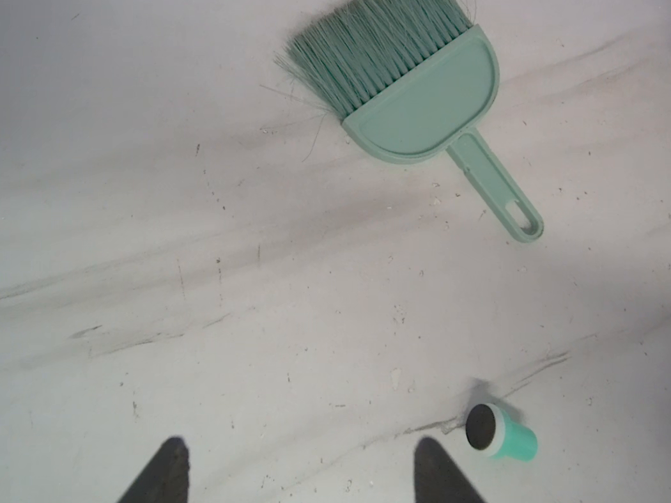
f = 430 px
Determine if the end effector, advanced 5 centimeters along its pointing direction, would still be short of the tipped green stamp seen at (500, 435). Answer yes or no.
yes
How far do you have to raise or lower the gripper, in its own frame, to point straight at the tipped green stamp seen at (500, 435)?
down by 11.5 centimeters
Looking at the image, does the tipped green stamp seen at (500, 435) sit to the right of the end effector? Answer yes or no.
yes
